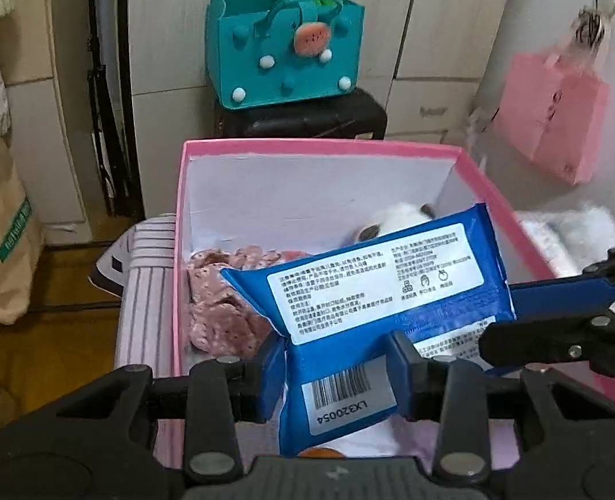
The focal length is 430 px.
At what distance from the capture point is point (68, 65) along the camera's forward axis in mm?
872

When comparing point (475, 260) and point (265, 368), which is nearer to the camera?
point (265, 368)

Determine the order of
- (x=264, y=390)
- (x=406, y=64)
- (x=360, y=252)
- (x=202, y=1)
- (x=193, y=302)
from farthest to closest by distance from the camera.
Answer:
(x=406, y=64) > (x=202, y=1) > (x=193, y=302) > (x=360, y=252) > (x=264, y=390)

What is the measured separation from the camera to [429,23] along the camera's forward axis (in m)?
0.988

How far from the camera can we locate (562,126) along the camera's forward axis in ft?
2.874

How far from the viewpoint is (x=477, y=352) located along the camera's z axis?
6.48 inches

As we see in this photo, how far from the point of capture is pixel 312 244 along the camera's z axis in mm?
337

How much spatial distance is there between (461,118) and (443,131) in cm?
8.0

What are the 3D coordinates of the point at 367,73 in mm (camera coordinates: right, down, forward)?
(153, -462, 1045)

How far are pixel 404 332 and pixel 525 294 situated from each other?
63 millimetres

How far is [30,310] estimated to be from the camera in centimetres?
90.1

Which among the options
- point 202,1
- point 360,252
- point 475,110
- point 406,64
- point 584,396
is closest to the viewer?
point 584,396

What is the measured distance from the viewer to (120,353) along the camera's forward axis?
26.7 cm

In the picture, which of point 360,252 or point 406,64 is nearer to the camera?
point 360,252

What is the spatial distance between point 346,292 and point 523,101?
105.7 centimetres

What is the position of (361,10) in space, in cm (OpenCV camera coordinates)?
(9.9, -46.7, 73.4)

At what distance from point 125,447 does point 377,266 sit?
4.94 inches

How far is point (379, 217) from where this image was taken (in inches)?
11.56

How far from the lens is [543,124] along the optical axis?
36.77 inches

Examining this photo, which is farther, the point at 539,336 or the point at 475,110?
the point at 475,110

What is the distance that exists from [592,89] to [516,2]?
43.6cm

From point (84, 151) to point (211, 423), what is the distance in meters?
1.198

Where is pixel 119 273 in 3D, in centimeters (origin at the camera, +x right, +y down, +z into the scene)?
(-19.0, 2.4, 40.2)
